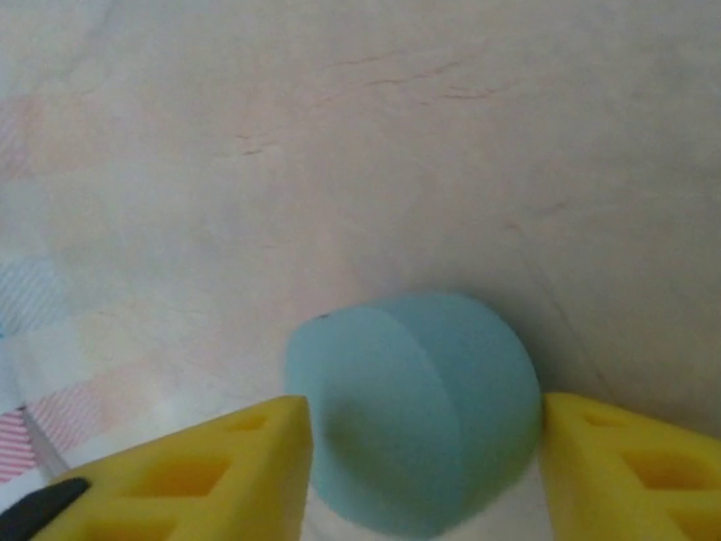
**Question:** Along the gripper frame's vertical axis, how far is the light-blue oval charging case @ (415, 415) from where the gripper points, in inches?
**Answer:** 0.4 in up

